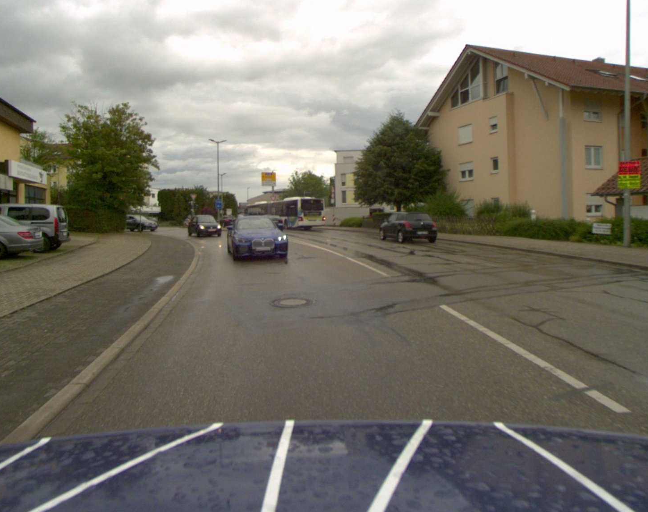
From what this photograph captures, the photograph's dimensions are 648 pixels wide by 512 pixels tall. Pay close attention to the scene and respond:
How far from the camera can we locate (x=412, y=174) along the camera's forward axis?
31.2 metres

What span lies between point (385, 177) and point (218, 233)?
13.6 metres

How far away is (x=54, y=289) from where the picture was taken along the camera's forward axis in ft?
27.7

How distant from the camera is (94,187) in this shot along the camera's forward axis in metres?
29.0

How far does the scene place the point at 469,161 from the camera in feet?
100

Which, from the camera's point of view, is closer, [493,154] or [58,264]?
[58,264]

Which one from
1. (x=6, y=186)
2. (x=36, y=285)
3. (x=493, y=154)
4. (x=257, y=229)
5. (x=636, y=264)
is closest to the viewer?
(x=36, y=285)

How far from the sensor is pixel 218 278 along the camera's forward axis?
34.5 feet

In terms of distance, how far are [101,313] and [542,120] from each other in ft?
88.3

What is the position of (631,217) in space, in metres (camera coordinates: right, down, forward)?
(11.26, -1.49, 16.01)

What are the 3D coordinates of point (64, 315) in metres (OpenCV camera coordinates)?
(-4.36, 0.98, 6.58)

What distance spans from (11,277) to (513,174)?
27.4m

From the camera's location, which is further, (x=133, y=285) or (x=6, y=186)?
(x=6, y=186)

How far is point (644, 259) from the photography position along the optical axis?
11.9 m

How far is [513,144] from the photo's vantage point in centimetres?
2724

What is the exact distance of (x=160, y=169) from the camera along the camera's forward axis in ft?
115

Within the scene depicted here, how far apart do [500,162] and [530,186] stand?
2.48 meters

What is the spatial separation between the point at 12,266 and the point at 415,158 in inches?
1070

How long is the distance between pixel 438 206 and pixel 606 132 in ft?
33.8

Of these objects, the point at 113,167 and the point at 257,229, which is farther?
the point at 113,167

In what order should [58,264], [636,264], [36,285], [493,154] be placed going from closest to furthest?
[36,285] → [636,264] → [58,264] → [493,154]

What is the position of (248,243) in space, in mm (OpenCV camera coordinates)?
(-2443, -416, 12782)

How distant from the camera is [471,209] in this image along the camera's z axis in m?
30.8
